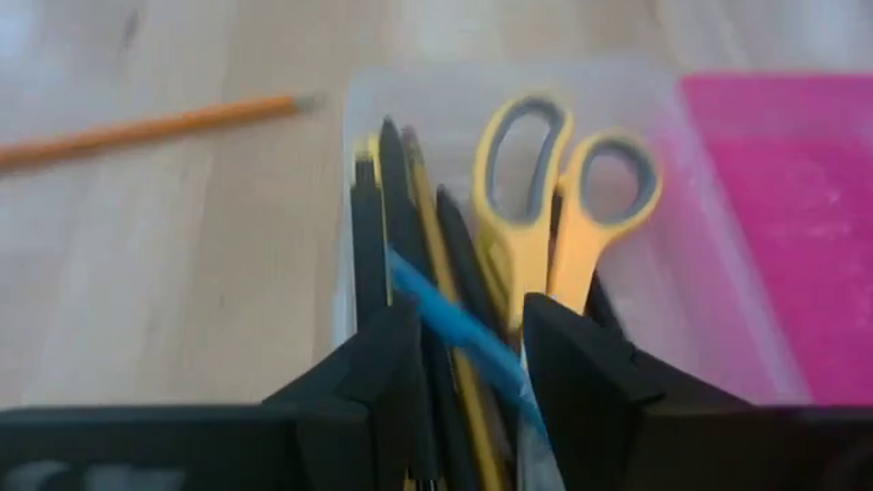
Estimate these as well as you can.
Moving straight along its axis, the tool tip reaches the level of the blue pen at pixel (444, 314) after 1.3 in.
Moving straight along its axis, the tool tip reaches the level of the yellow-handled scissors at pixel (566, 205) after 2.6 in.
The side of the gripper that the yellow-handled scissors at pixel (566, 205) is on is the right.
